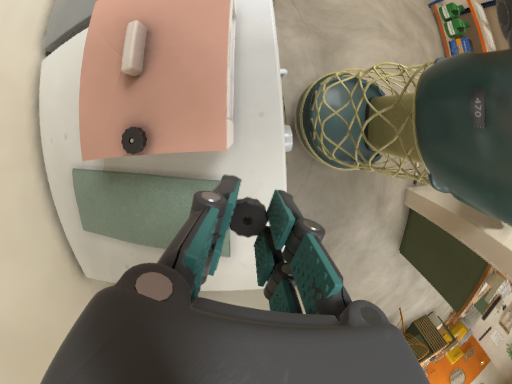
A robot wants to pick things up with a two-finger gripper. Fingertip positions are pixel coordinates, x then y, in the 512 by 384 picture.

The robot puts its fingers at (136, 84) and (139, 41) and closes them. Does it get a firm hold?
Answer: No

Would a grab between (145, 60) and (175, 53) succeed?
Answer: No

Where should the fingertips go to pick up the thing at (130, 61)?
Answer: [[117, 58], [161, 46]]

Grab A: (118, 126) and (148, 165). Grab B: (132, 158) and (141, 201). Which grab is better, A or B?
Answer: A

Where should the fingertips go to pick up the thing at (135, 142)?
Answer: [[135, 116], [139, 162]]

